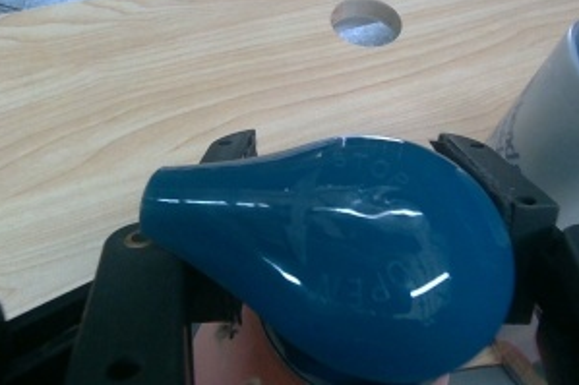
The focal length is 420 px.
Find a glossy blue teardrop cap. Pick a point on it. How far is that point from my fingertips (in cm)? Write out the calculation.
Where the fingertips would meet: at (343, 181), depth ≈ 11.4 cm
Glossy blue teardrop cap: at (343, 229), depth ≈ 6.9 cm
Forward = object depth - fingertip depth = 6.9 - 11.4 = -4.5 cm
Right of the fingertips ≈ -0.4 cm
Down from the fingertips ≈ 0.5 cm
Total distance = sqrt(forward^2 + right^2 + down^2) = sqrt((-4.5)^2 + (-0.4)^2 + 0.5^2) = 4.5 cm
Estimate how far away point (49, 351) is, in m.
0.064
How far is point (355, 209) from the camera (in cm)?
7.1
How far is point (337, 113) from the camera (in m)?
0.252
